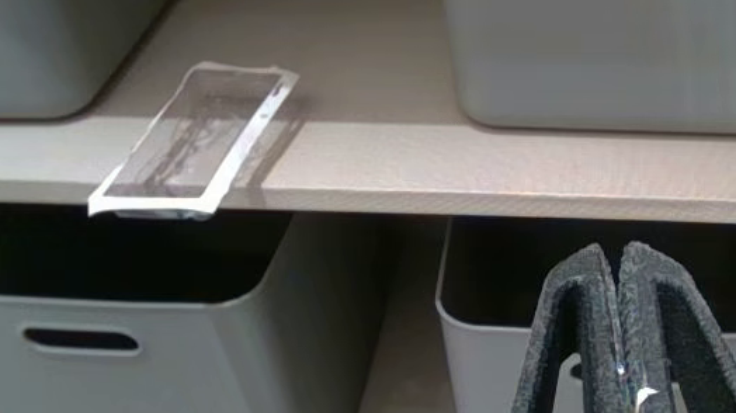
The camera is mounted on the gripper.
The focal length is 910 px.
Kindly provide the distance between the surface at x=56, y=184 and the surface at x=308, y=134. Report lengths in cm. around 13.9 centimetres
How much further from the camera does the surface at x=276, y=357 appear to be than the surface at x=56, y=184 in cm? around 9.7 centimetres
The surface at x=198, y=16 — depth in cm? around 67.0 centimetres
